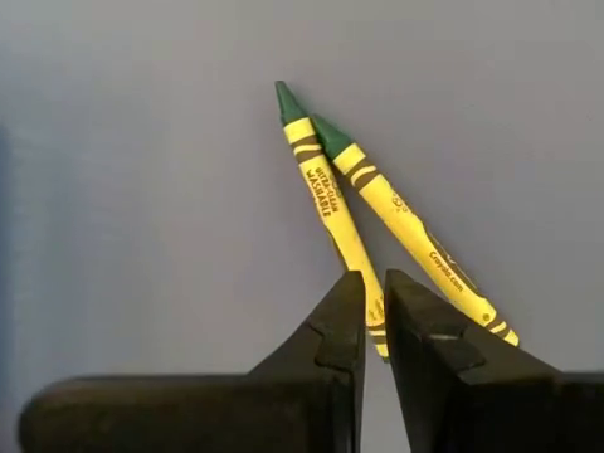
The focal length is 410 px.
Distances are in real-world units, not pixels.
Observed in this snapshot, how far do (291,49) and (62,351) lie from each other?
0.470ft

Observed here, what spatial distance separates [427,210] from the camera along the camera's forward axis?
0.12 meters

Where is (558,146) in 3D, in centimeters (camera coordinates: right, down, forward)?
(7.2, -2.3, 11.0)

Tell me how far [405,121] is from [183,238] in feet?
0.28

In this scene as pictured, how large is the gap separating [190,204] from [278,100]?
4.7 centimetres

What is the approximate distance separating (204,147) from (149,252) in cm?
4.3

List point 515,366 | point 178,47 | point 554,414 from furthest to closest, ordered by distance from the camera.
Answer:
point 178,47 → point 515,366 → point 554,414

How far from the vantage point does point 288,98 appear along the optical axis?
124 millimetres

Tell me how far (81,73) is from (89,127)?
0.02 meters

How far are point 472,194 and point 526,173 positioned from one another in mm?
16

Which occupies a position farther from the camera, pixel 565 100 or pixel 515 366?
pixel 565 100

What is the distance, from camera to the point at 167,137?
140 millimetres

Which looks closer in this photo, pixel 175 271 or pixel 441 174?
pixel 441 174

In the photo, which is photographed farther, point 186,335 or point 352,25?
point 186,335

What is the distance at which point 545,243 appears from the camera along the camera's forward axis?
11.5 cm

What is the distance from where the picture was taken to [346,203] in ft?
0.42

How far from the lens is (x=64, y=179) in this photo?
0.501ft

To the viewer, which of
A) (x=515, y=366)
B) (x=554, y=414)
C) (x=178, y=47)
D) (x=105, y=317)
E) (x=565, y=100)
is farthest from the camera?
(x=105, y=317)

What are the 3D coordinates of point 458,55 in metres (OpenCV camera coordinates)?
(0.045, -0.048, 0.113)

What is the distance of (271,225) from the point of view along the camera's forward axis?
136 mm

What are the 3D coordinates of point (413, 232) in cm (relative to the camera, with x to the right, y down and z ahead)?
(3.3, 0.2, 11.8)

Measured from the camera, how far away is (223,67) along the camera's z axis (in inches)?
5.16

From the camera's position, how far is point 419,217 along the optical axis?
12.3 cm
